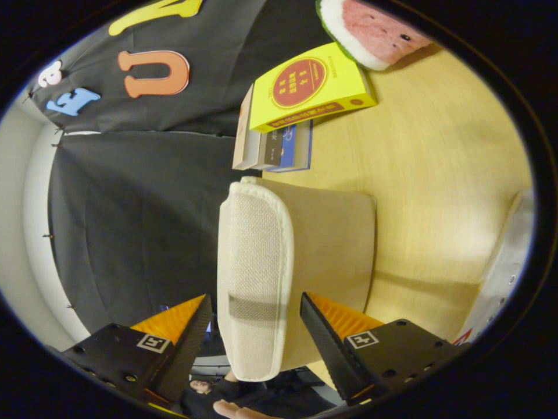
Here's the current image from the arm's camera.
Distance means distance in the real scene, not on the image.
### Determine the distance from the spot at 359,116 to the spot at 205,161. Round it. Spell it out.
Eighty centimetres

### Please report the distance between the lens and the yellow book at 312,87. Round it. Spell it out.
Twenty-five centimetres

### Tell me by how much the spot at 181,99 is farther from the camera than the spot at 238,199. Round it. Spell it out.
Forty-four centimetres

